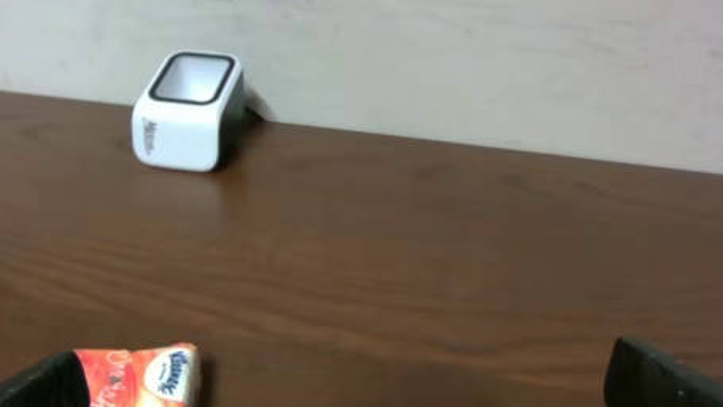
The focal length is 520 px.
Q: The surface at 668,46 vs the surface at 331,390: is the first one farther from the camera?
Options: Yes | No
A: Yes
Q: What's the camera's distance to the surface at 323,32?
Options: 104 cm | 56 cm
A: 56 cm
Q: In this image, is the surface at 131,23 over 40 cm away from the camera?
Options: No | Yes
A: Yes
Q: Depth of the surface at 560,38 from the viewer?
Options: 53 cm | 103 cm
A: 53 cm
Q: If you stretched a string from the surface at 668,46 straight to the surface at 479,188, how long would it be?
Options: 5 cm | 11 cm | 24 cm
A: 24 cm
